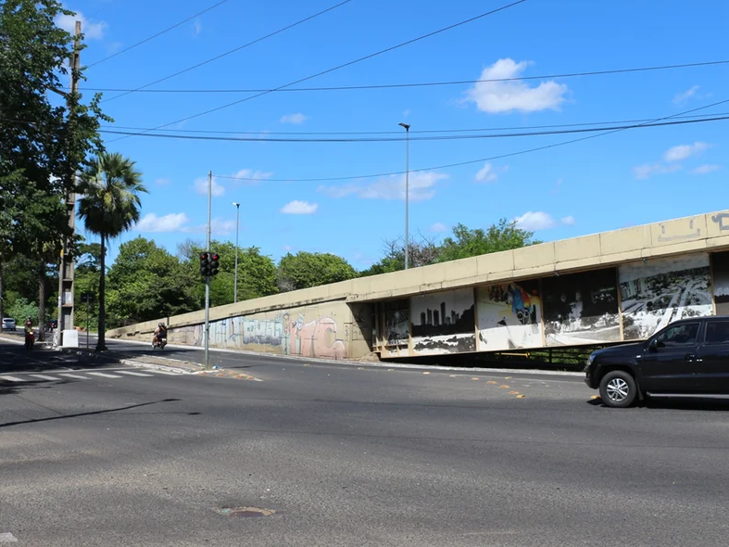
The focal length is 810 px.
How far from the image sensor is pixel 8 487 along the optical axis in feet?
28.6

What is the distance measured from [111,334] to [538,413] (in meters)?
61.3

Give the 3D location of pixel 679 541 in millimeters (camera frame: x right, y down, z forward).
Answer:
(2436, 2078, 6069)

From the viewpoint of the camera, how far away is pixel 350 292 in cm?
3800

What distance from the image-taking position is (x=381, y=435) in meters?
12.4

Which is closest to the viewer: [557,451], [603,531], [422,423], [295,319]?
[603,531]

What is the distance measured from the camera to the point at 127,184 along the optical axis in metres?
47.1

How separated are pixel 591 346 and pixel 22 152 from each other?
22.0 m

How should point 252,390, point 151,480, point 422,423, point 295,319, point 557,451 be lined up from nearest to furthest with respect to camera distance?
point 151,480 → point 557,451 → point 422,423 → point 252,390 → point 295,319

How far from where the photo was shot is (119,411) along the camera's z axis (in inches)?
639

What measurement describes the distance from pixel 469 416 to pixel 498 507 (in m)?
7.41

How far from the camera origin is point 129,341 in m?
61.6

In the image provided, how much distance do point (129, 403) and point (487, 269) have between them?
1646 centimetres

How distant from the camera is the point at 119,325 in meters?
74.5

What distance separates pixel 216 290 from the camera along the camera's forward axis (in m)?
81.0

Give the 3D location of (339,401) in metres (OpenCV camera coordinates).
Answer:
(-0.54, 2.84, 18.00)

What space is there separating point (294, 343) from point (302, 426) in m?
29.8

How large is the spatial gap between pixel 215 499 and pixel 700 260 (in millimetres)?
20927

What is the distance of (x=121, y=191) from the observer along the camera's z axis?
46049 millimetres

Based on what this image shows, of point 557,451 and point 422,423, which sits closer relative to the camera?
point 557,451

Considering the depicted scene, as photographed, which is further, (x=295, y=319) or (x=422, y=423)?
(x=295, y=319)

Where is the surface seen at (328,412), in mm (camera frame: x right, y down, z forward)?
(-691, 2703, 15866)
